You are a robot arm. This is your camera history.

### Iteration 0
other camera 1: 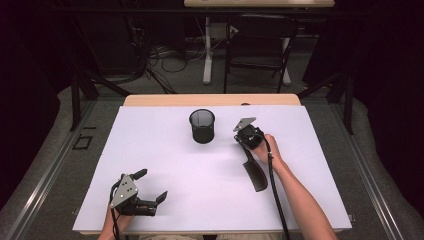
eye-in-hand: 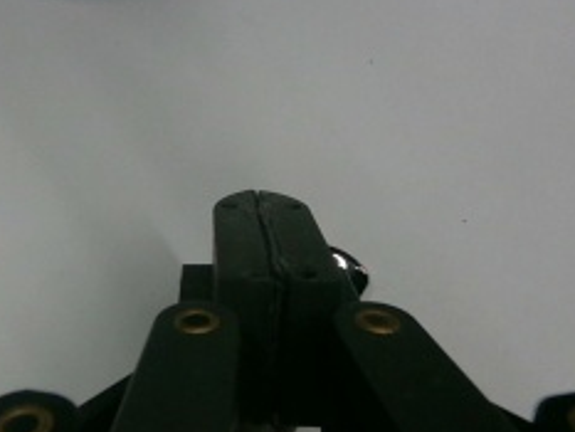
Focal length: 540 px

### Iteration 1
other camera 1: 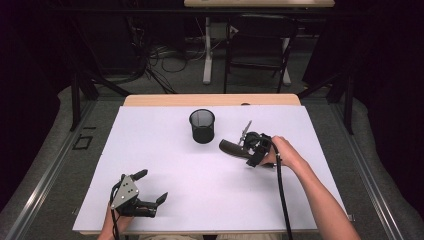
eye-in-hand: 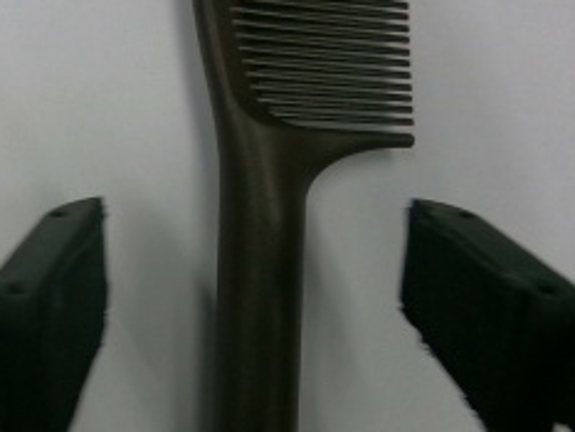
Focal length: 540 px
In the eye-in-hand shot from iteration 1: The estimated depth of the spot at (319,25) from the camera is 4.6 in.
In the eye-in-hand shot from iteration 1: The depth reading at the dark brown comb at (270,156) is 4.4 in.
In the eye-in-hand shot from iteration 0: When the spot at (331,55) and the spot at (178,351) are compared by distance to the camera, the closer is the spot at (178,351).
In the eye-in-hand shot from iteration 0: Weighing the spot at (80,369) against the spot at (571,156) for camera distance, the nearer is the spot at (80,369).
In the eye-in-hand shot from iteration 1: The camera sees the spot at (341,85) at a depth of 4.8 in.
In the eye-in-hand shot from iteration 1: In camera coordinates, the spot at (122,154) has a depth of 4.5 in.
